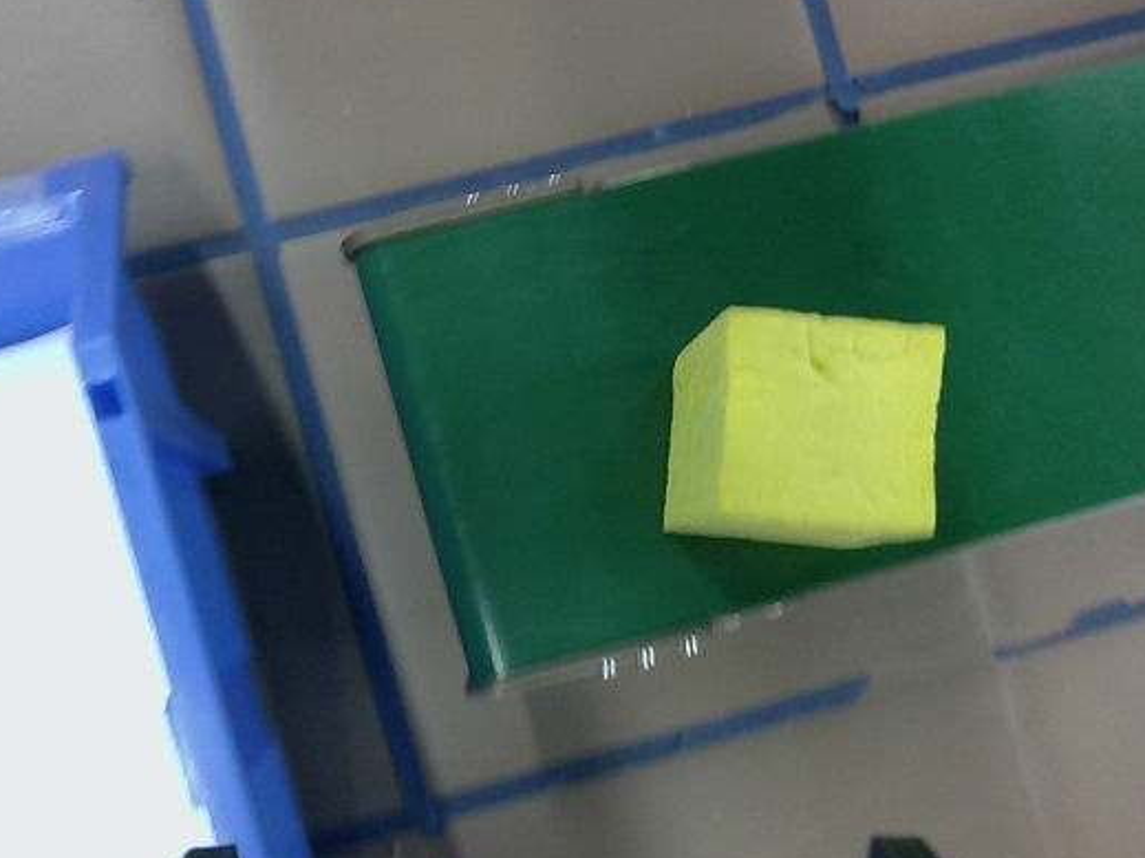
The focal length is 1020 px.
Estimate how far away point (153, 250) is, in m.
0.397
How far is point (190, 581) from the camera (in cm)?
26.7
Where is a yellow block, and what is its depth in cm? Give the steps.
Pixel: (808, 426)
Edge pixels: (672, 419), (934, 437)
Apparent size = √((934 − 672)² + (437 − 419)²) = 263 px
Real size ≈ 7.6 cm
Depth = focal length × real size ÷ apparent size = 1020 × 7.6 ÷ 263 = 29.5 cm
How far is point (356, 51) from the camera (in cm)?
40.4
